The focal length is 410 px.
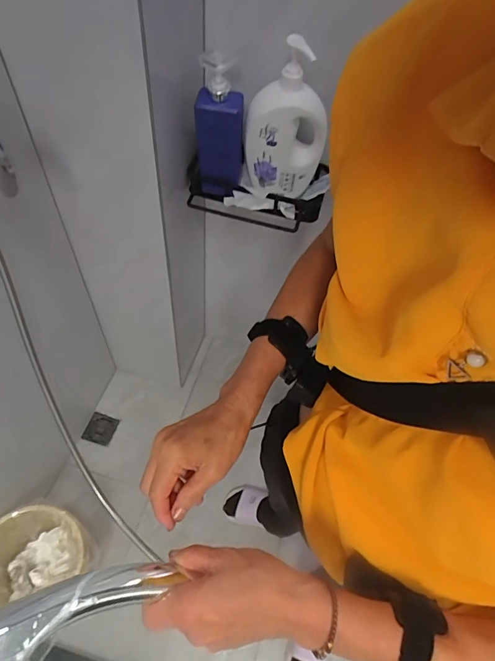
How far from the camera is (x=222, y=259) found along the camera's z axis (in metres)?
1.208

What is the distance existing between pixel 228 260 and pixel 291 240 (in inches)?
11.02

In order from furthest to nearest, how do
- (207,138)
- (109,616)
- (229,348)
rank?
(229,348), (109,616), (207,138)

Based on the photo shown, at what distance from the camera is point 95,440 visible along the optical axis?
133.2 centimetres

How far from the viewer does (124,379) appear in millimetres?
1364

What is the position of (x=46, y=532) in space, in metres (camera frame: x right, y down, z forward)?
(-0.512, 0.515, 1.041)

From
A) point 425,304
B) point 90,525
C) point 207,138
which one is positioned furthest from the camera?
point 90,525

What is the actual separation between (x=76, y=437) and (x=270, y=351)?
1.123 m

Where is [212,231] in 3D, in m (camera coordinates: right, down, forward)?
(-0.095, -0.267, 1.101)

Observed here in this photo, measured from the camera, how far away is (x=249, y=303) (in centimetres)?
134.3

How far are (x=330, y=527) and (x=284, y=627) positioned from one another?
93 mm

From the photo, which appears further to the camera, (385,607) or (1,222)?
(1,222)

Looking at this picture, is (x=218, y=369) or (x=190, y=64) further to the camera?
(x=218, y=369)

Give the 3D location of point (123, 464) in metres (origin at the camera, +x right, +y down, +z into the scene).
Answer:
(-0.402, 0.432, 1.319)

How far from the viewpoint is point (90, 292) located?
109.7 cm

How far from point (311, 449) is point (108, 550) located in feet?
3.308

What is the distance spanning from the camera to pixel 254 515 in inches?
46.69

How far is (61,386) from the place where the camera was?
1202 millimetres

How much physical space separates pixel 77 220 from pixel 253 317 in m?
0.650

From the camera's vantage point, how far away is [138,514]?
118.7 centimetres

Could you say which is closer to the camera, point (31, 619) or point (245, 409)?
point (31, 619)

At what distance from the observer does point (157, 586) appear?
0.317 metres

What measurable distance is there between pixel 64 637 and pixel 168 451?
36.93 inches
